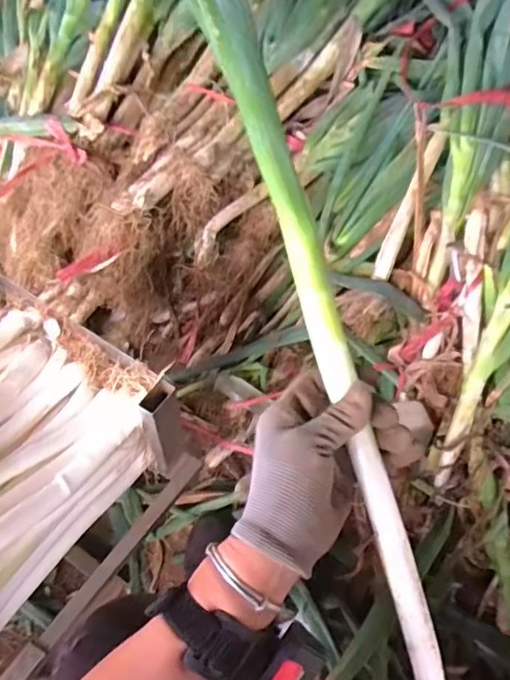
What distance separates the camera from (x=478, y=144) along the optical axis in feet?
2.62

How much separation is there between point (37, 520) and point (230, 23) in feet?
1.43

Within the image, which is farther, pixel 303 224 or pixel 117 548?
pixel 117 548

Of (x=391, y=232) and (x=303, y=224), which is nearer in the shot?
(x=303, y=224)

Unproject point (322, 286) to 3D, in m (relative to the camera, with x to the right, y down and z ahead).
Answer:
(0.045, -0.030, 0.349)

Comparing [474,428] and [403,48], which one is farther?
[403,48]

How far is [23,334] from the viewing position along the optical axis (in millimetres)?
622

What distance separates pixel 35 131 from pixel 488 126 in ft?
2.38

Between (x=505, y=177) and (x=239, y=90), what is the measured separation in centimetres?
58.9

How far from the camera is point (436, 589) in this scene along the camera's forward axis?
26.11 inches

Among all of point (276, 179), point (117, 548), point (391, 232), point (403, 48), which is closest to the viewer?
point (276, 179)

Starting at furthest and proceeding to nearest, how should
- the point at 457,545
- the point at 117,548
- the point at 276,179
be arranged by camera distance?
the point at 457,545 → the point at 117,548 → the point at 276,179

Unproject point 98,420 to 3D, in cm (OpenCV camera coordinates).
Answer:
(-17.2, 9.6, 56.7)

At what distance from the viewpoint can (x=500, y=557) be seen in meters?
0.64

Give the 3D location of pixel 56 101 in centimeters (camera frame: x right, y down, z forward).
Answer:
(-34.6, -39.7, 101.2)

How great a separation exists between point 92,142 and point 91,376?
1.765ft

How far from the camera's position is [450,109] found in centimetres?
82.0

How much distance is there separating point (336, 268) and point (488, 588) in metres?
0.51

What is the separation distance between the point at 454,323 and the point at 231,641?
58.7 centimetres

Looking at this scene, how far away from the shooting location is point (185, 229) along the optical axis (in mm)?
867

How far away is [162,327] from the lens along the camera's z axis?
3.138 ft

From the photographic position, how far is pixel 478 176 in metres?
0.80

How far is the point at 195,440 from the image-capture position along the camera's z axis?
0.86 meters
